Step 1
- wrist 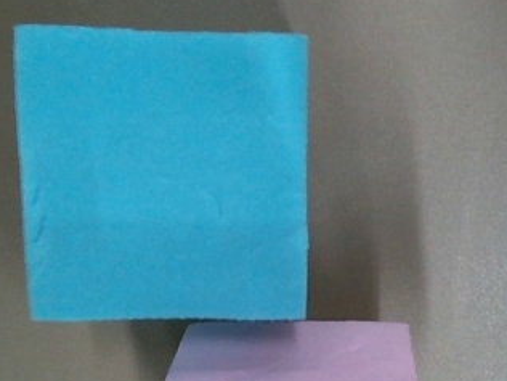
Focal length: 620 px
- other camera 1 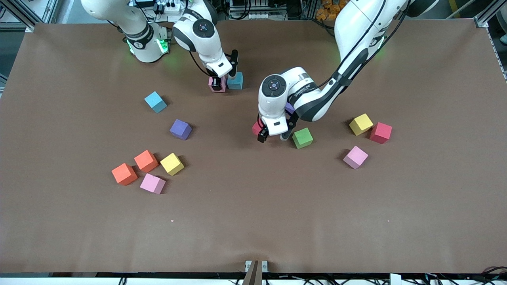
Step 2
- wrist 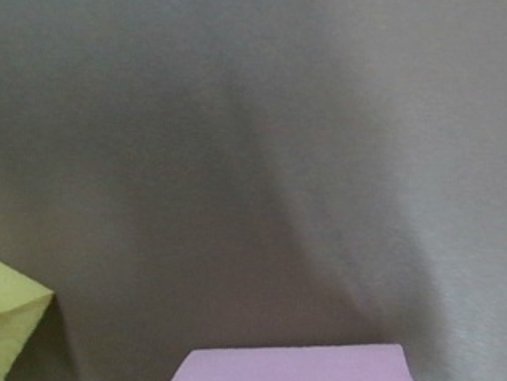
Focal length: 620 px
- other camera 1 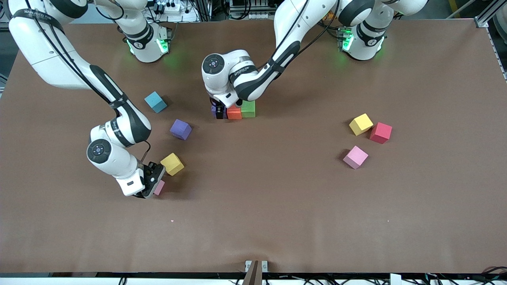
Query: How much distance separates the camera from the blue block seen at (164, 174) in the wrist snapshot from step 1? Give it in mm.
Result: 129 millimeters
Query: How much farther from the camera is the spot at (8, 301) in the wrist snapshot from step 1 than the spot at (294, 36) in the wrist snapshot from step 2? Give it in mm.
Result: 32 millimeters
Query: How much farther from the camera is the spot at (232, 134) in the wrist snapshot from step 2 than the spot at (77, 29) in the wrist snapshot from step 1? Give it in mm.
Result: 51 millimeters
